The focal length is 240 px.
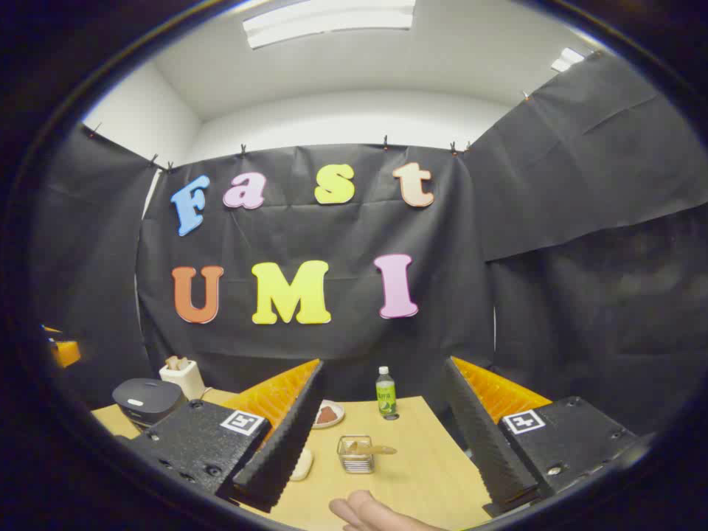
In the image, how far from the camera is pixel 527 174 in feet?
2.228

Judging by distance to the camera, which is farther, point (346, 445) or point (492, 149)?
point (492, 149)

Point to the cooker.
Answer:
(147, 399)

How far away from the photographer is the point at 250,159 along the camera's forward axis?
1.143 meters

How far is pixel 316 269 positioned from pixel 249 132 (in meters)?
1.257

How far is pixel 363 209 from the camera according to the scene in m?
1.097

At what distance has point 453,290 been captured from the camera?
972mm

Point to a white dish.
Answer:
(300,463)

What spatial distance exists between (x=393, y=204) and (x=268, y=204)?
0.615 metres

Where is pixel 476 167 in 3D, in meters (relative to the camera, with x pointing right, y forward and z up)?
(0.613, 0.998, 0.581)

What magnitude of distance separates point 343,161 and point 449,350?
1.196 meters

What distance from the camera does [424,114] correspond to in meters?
1.390

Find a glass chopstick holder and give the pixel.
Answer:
[356, 453]

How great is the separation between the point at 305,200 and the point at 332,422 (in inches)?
42.17

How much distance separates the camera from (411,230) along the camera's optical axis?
104.1 centimetres

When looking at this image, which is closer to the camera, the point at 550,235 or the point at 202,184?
the point at 550,235

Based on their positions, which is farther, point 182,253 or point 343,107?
point 343,107

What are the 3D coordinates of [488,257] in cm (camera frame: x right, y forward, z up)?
(60.7, 94.5, 4.7)

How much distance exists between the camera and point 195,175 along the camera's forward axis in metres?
1.109

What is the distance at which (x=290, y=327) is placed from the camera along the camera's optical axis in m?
0.980
